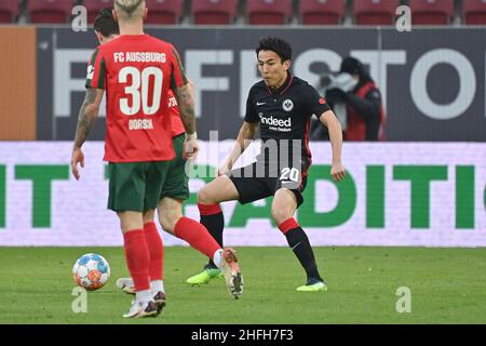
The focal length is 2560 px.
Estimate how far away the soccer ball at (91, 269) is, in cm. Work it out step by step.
Edges: (72, 271), (110, 271)
True size ≈ 28.1 cm
Size in the image = 110 - 72 = 38 px
Depth = focal length × true size / size in the image = 2560 × 28.1 / 38 = 1893.1 cm
